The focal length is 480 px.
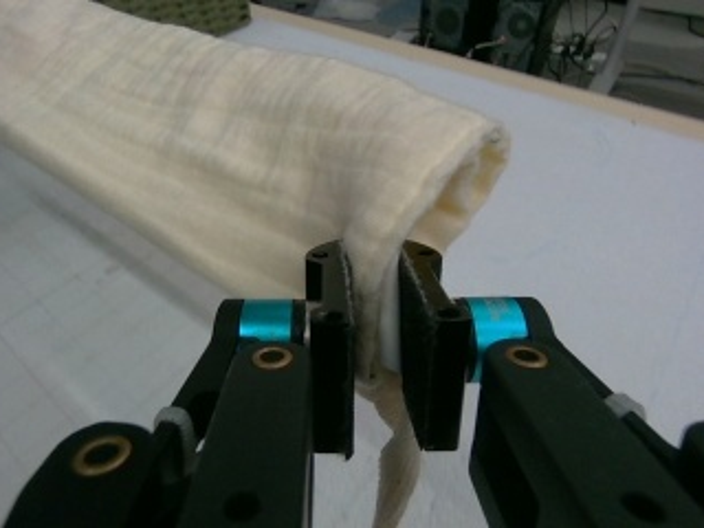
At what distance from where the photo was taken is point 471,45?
1.62 metres

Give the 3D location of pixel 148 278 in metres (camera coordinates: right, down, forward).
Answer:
(-0.114, 0.008, 0.261)

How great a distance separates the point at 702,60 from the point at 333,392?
8.023ft

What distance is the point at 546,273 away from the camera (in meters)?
0.27

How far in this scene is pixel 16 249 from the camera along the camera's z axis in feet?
0.91

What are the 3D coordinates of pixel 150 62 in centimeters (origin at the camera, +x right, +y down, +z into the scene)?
(-6.9, -7.0, 16.0)

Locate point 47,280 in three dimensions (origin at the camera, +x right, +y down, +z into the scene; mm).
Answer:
(-174, 9, 260)

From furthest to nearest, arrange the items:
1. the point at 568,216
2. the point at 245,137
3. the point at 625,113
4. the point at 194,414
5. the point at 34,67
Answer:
1. the point at 625,113
2. the point at 568,216
3. the point at 34,67
4. the point at 245,137
5. the point at 194,414

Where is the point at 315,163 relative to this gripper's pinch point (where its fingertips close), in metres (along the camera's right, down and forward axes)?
(-0.010, -0.030, 0.001)

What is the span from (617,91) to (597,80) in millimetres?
156

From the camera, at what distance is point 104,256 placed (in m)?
0.27

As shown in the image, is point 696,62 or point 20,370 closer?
point 20,370

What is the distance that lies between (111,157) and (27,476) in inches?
5.38

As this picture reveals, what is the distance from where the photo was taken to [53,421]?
201 mm

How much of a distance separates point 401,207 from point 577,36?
2176 millimetres

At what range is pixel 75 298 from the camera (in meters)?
0.25

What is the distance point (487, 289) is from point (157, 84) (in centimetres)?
18.6

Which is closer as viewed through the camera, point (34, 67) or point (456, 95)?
point (34, 67)

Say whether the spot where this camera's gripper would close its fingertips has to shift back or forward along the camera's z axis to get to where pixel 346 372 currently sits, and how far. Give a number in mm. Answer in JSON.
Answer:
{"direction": "back", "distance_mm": 36}

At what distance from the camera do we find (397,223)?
9.8cm

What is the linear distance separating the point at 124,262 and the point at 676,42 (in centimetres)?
248.3

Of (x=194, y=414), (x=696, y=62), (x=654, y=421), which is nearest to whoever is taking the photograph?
(x=194, y=414)

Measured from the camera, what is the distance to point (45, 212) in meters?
0.30

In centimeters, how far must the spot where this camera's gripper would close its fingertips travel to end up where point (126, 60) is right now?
12.3

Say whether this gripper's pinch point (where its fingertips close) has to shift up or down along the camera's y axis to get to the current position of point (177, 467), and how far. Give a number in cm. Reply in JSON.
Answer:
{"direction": "down", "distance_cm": 1.9}

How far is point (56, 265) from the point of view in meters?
0.27

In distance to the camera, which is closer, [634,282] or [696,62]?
[634,282]
